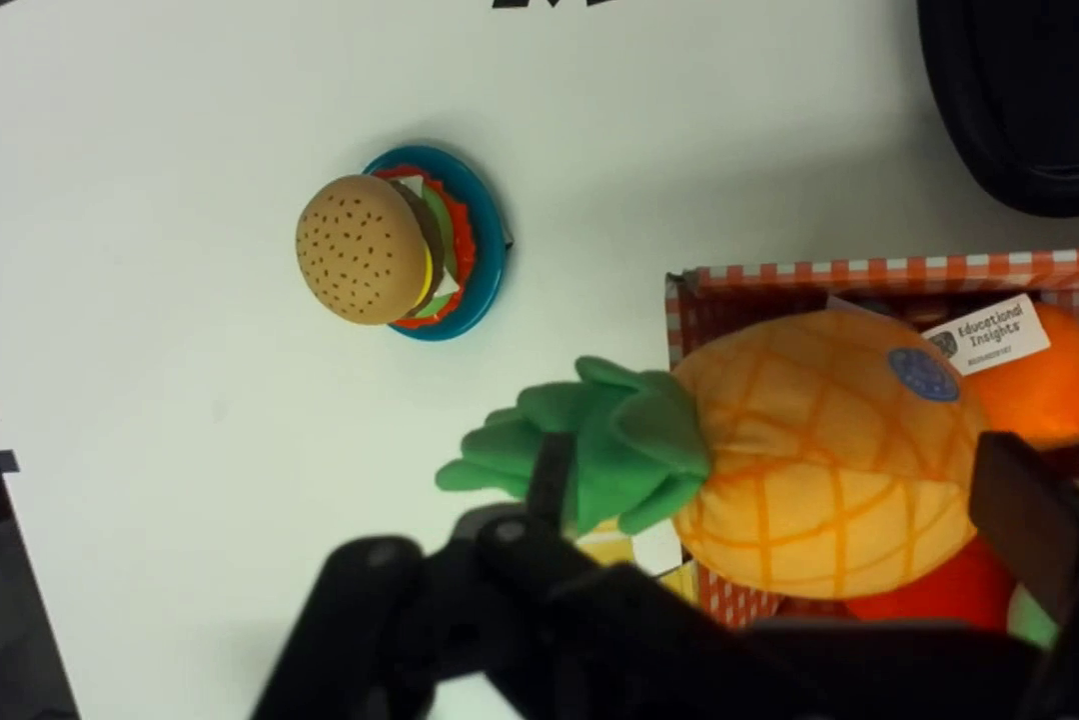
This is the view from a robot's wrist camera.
> If this photo were rotated 90 degrees clockwise, would the burger toy end up below or above the pineapple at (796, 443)? Return JSON.
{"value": "above"}
> A puck slides from the box at (725, 301) horizontally toward the right border of the image. Will it go over the image's central vertical line? Return JSON.
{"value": "no"}
> Under the convention that brightness falls off with distance from the lens in a depth image, which object shows up more brightly, the pineapple or the burger toy? Return JSON.
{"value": "the pineapple"}
> Dragging both straight at the camera, does the burger toy reach it before the pineapple? Return JSON.
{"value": "no"}
> To shrink the gap between the burger toy and the pineapple, which way in the picture should the burger toy be slid, left or right? Return JSON.
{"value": "right"}
> If the photo were a map with north at the top, would the pineapple be south of the burger toy? Return JSON.
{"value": "yes"}
